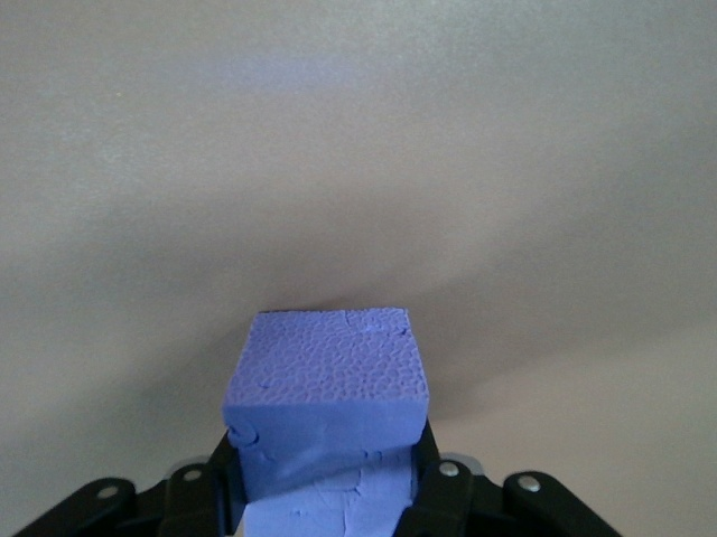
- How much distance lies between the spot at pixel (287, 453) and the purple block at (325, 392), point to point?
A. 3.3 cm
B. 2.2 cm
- B
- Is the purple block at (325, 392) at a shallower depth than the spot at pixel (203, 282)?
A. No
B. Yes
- B
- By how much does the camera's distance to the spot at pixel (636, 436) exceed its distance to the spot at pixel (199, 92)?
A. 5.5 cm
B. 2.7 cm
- A
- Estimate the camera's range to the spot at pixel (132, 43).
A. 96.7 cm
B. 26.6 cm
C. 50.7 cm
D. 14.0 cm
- D
